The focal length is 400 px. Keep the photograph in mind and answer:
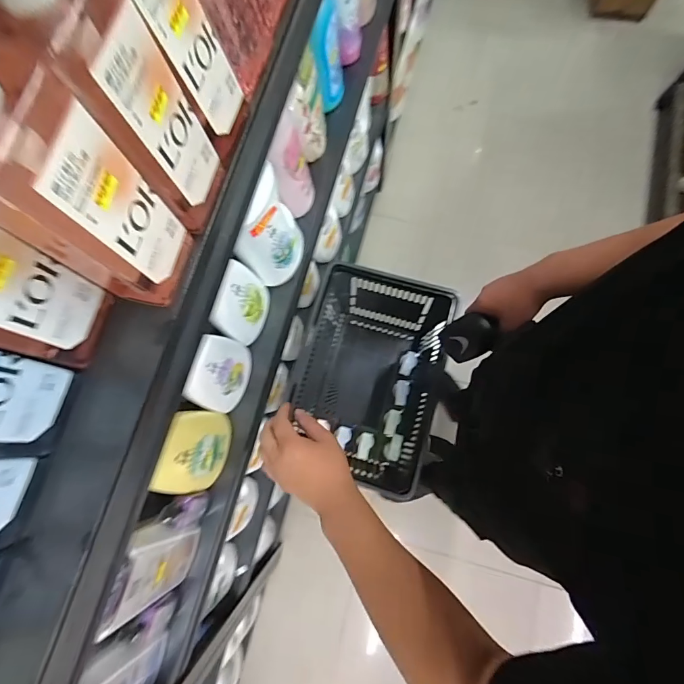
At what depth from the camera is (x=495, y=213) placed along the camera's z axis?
7.969ft

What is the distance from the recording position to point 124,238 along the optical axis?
261 mm

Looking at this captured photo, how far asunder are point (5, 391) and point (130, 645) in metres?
0.409

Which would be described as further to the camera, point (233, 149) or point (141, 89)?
point (233, 149)

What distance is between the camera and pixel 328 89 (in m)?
0.734

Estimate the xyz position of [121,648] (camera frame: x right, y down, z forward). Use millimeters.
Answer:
(-262, 365, 475)

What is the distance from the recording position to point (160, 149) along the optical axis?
0.269 m

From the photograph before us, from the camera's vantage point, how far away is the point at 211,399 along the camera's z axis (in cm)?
57.9

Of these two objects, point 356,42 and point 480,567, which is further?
point 480,567

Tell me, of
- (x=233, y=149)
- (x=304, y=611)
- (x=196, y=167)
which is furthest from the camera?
(x=304, y=611)

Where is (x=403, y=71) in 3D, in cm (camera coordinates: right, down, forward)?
(24.2, -105.7, 155.7)

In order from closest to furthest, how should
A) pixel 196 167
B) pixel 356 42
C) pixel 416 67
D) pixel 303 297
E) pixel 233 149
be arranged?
pixel 196 167
pixel 233 149
pixel 356 42
pixel 303 297
pixel 416 67

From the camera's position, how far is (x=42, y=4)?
0.630 feet

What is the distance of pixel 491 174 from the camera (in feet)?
7.506

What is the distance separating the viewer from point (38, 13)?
0.193m

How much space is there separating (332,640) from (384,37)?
225.1 centimetres

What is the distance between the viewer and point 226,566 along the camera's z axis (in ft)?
2.871

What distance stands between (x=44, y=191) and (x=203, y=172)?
145 mm

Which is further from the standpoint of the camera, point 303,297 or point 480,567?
point 480,567

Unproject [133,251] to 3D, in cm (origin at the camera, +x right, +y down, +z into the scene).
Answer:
(-14.2, -6.2, 27.2)

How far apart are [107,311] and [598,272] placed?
57.2 centimetres

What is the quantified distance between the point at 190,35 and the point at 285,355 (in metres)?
0.731

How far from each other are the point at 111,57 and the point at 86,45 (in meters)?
0.015
